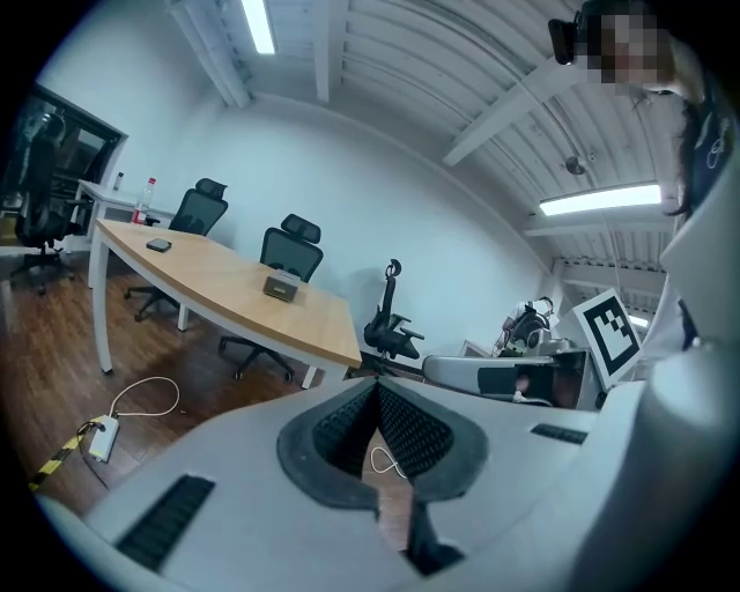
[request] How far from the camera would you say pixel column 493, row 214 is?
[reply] 210.7 cm
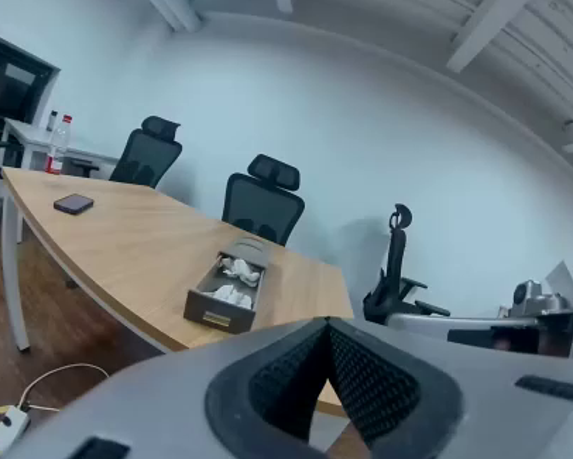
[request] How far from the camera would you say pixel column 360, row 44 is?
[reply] 150.7 cm
